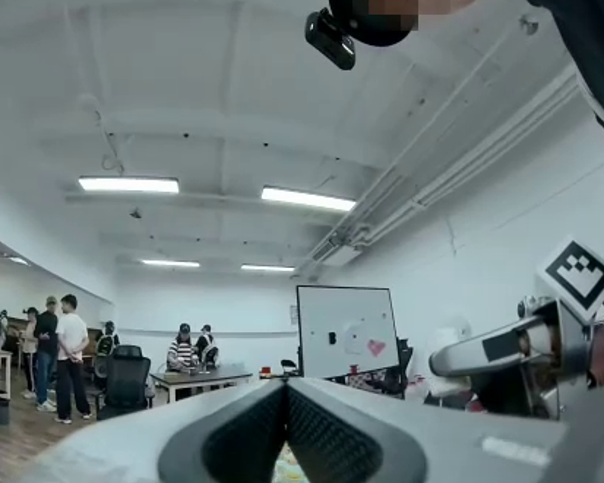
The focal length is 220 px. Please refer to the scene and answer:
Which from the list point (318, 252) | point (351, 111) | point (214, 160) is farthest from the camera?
point (318, 252)

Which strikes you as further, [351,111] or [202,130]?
[351,111]

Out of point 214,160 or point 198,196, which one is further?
point 198,196

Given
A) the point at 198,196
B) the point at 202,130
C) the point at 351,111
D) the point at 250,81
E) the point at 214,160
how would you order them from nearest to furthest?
the point at 250,81
the point at 202,130
the point at 351,111
the point at 214,160
the point at 198,196

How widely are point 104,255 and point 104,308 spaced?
4.628 feet

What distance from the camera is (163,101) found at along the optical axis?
2054mm

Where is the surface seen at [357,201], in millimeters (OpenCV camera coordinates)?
(707, -515, 2797)

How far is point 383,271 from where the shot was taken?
3.858 m

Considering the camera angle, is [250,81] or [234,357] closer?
[250,81]

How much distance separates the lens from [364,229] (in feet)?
12.301

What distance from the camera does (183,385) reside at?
6.069ft

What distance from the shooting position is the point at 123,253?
4.066m

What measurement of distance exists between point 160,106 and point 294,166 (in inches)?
75.57

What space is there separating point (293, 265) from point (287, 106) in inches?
142.33

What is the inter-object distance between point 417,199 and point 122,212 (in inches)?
186.02

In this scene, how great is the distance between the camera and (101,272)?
3647 millimetres

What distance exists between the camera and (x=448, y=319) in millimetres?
2539

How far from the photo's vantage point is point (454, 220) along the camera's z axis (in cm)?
271.7

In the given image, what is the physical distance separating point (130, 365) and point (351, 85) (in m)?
3.960

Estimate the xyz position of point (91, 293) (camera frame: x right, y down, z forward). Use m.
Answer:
(-4.301, 0.973, 3.272)

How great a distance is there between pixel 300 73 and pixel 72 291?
17.659 ft

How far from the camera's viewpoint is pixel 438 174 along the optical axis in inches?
111.74

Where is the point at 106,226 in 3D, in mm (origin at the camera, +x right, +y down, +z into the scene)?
(-3918, -413, 3479)
